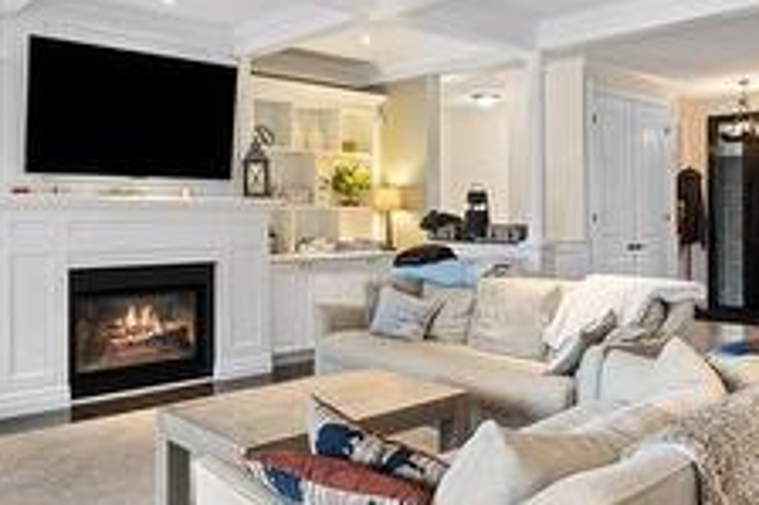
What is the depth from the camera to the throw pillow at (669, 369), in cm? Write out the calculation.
Edges: (598, 391), (727, 389)
Real span across the line of sight ≈ 36.2 cm
Span in pixels = √((727 - 598)² + (391 - 389)²) = 129 px
Focal length ≈ 740 px
Distance = focal length · real span / span in pixels = 740 · 36.2 / 129 = 207.7 cm
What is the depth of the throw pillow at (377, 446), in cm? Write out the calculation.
Edges: (310, 418), (441, 478)
Real span across the line of sight ≈ 32.1 cm
Span in pixels = √((441 - 310)² + (478 - 418)²) = 144 px
Distance = focal length · real span / span in pixels = 740 · 32.1 / 144 = 165.0 cm
